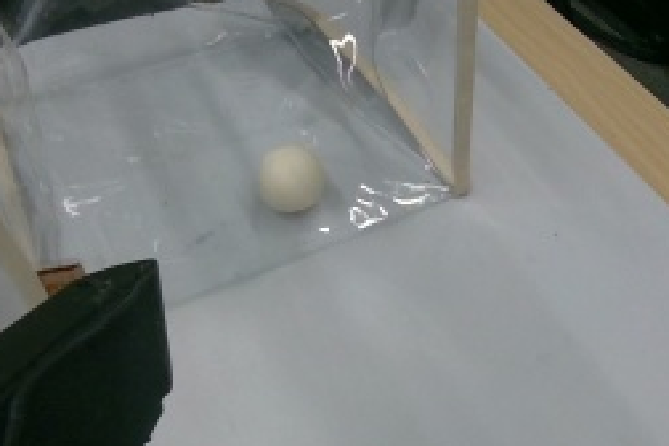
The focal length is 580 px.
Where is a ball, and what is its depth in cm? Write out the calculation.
Location: (288, 176)
Edges: (258, 179), (327, 179)
Apparent size = 327 − 258 = 69 px
True size ≈ 4.1 cm
Distance from the camera = focal length × true size ÷ apparent size = 580 × 4.1 ÷ 69 = 34.5 cm
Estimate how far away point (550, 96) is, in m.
0.434
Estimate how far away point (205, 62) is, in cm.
42.7
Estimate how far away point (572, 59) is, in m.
0.494
